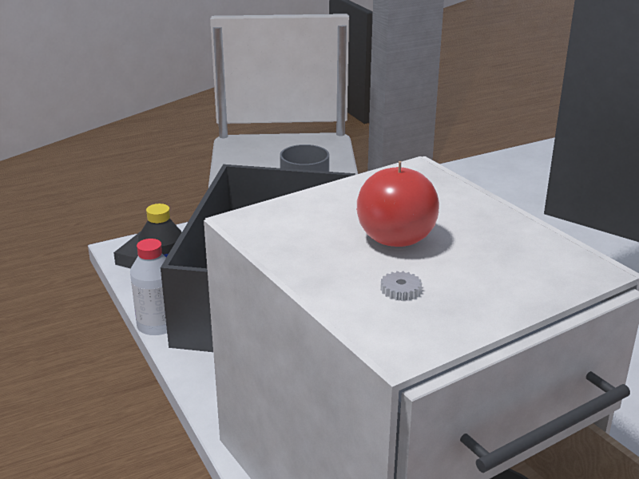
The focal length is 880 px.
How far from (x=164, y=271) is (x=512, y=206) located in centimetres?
43.2

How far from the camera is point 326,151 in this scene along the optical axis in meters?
1.40

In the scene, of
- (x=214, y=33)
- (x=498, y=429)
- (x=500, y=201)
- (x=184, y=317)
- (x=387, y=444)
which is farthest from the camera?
(x=214, y=33)

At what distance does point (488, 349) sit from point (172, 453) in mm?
1717

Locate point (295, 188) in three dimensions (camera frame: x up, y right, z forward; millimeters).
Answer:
(77, -36, 1312)

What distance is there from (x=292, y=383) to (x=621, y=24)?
22.78 inches

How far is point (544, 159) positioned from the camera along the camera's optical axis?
162.4 cm

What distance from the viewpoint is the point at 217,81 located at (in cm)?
274.8

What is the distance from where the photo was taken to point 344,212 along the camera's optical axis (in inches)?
33.59

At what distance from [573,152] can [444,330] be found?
514mm

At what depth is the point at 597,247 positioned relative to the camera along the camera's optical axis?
4.415 ft

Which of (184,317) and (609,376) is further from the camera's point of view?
(184,317)

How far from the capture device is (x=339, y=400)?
700mm

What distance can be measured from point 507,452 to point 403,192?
0.23m

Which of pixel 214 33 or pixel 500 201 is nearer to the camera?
pixel 500 201

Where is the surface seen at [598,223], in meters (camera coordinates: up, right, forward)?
(0.020, 0.358, 1.131)

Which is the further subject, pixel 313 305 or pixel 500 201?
pixel 500 201

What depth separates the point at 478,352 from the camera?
2.185 feet

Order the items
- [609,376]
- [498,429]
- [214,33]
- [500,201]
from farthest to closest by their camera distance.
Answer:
[214,33]
[500,201]
[609,376]
[498,429]

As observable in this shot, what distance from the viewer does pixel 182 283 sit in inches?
42.09

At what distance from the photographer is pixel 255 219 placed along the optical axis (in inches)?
33.08

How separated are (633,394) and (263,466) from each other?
1.506 feet

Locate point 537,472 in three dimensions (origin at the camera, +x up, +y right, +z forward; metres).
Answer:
(-0.243, 0.227, 0.920)
